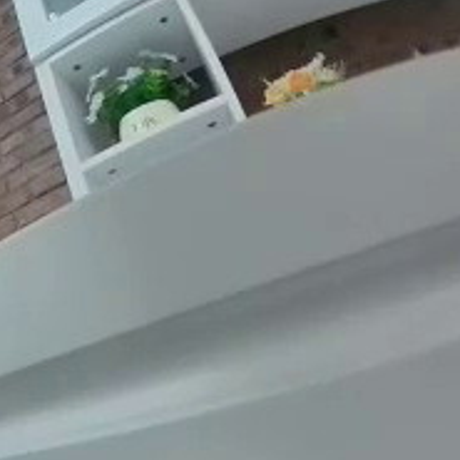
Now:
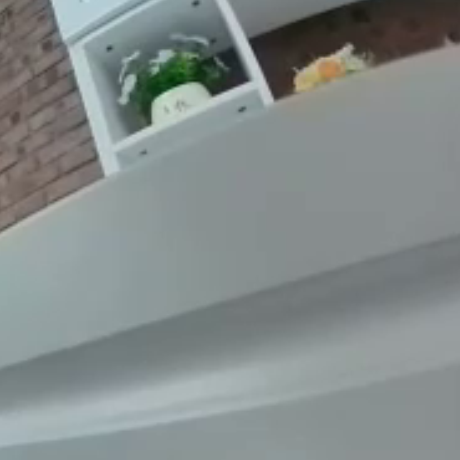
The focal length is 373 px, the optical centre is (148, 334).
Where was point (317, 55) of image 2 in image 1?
[287, 69]
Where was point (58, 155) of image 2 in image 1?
[28, 179]
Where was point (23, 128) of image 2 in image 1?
out of view
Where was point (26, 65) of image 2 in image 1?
out of view
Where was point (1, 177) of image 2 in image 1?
out of view
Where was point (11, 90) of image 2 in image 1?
out of view
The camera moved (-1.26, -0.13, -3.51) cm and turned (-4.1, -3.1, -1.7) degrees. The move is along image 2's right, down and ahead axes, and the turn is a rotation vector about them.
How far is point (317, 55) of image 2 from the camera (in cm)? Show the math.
In image 1: (287, 69)
Lens distortion: too large to triangulate
Depth: about 70.4 cm
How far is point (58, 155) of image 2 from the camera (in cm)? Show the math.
In image 1: (28, 179)
Lens distortion: too large to triangulate
Depth: about 100.3 cm
